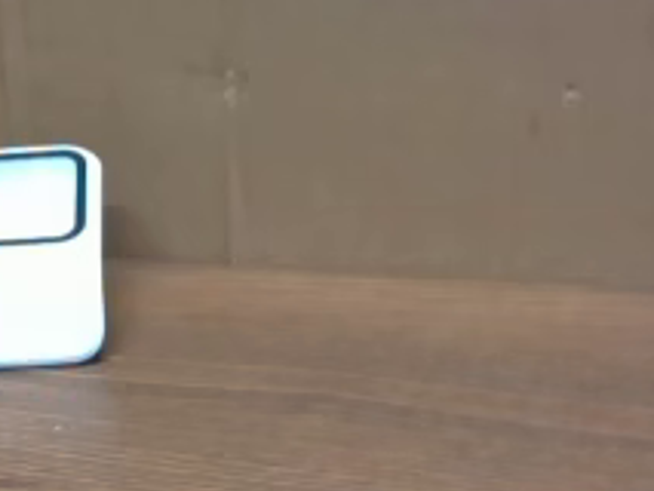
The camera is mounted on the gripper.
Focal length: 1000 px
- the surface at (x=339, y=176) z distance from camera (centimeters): 62.6
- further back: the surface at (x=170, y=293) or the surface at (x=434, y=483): surface at (x=170, y=293)
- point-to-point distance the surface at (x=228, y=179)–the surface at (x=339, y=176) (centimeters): 6.9
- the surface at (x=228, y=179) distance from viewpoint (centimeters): 63.7
